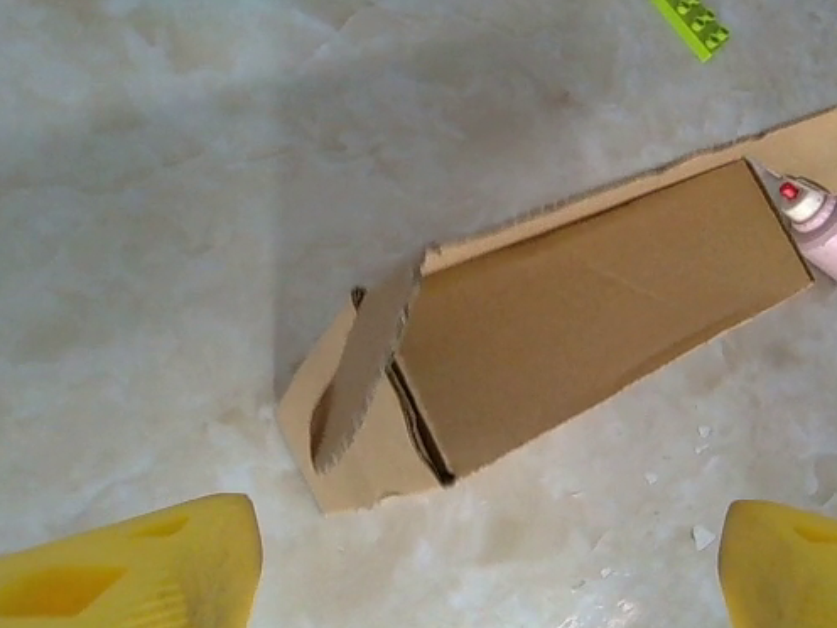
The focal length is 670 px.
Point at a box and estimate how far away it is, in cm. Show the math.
Location: (498, 333)
Endpoints: (551, 208), (640, 377)
Size in the image = √((640 - 551)² + (377 - 208)²) = 191 px
True size ≈ 5.2 cm
Depth = focal length · true size / size in the image = 670 · 5.2 / 191 = 18.2 cm
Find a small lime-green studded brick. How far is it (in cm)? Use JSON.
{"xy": [692, 21], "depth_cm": 47.5}
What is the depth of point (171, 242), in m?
0.292
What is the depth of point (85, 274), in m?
0.274
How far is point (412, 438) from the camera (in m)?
0.157
